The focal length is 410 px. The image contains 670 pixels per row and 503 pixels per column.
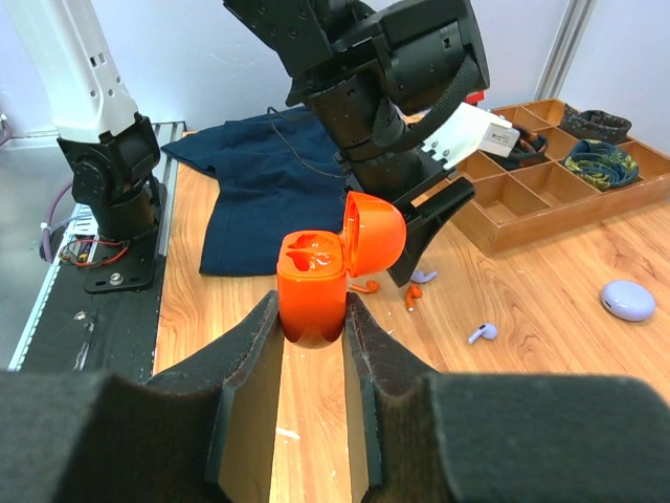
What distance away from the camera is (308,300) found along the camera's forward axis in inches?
4.43

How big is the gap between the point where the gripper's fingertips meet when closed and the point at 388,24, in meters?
0.192

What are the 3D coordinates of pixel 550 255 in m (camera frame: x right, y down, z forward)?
(0.270, 0.008, 0.501)

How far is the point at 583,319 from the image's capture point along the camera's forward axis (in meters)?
0.429

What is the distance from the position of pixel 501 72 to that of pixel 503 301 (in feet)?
1.828

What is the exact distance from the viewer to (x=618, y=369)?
0.386 meters

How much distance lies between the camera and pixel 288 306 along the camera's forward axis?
115 millimetres

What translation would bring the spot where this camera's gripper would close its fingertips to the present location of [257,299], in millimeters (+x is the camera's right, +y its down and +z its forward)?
(-74, 35, 291)

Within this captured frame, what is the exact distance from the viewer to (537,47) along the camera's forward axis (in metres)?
0.777

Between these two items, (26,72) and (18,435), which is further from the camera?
(26,72)

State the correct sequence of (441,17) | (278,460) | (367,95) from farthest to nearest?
(278,460) > (367,95) > (441,17)

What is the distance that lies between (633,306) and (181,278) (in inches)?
19.16

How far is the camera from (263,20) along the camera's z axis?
25.5 cm

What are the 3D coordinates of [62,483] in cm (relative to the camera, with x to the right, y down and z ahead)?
(-2.1, 1.8, 3.1)

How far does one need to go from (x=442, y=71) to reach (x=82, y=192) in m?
0.375

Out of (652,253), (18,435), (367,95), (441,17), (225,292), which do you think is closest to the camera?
(18,435)

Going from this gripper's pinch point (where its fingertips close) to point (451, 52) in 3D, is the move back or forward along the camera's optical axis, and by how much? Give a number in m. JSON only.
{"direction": "forward", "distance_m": 0.097}

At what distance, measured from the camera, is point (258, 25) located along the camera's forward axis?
25.9 cm

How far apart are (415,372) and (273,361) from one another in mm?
49

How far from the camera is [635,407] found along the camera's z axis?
1.29 inches

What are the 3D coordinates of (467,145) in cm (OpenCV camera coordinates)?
(11.2, -8.6, 33.7)

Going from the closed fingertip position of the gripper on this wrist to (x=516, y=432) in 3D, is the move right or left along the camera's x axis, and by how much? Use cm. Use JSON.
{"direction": "right", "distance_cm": 2.1}

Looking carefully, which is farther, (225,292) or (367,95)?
(225,292)

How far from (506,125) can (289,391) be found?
0.296 metres

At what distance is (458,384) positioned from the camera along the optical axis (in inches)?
1.33

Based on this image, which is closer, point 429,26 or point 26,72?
point 429,26

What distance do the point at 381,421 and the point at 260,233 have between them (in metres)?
0.468
